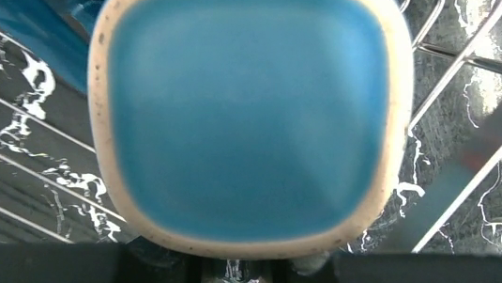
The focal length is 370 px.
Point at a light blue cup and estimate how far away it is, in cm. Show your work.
Pixel: (252, 80)
Endpoints: (89, 90), (412, 90)
Size in pixels = 412 - 89 = 323 px
Actual size ≈ 5.9 cm
Depth = focal length · actual size / size in pixels = 370 · 5.9 / 323 = 6.8 cm
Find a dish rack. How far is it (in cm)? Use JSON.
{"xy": [67, 185], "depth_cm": 22.7}
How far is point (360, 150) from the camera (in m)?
0.069
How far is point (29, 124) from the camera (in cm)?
21.4
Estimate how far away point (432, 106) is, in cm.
21.1
